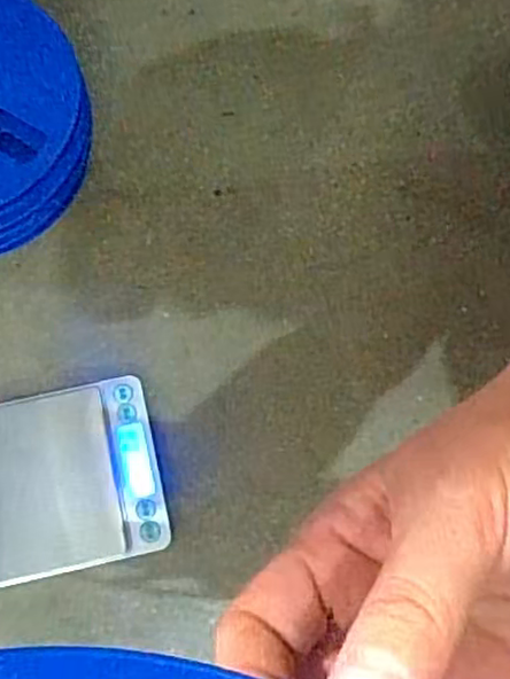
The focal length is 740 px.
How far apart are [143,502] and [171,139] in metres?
0.25

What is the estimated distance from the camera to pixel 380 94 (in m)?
0.53

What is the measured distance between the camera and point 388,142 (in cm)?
51.7

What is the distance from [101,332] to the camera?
470 millimetres

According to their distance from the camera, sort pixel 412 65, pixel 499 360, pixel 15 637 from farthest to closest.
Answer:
pixel 412 65, pixel 499 360, pixel 15 637

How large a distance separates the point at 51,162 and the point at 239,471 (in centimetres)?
23.5

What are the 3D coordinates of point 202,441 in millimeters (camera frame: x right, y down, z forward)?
(-32, 62, 454)

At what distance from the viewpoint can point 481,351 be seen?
476 mm

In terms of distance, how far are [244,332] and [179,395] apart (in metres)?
0.06

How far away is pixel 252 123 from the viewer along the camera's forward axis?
51.7 cm

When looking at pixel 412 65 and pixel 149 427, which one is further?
pixel 412 65

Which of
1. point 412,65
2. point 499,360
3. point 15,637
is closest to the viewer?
point 15,637

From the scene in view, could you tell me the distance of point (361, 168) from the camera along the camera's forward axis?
51.1 cm

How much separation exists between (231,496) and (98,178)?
227 millimetres

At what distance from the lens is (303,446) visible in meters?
0.46

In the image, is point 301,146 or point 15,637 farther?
point 301,146

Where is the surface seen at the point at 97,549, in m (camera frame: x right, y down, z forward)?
(-0.091, 0.120, 0.425)

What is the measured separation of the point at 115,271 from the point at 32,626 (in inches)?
8.68

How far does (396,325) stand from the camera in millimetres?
483

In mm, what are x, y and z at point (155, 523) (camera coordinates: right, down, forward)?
(-58, 107, 433)

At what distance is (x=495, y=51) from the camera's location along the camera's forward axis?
0.53 meters

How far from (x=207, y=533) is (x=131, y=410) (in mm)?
86

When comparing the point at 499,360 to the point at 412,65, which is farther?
the point at 412,65
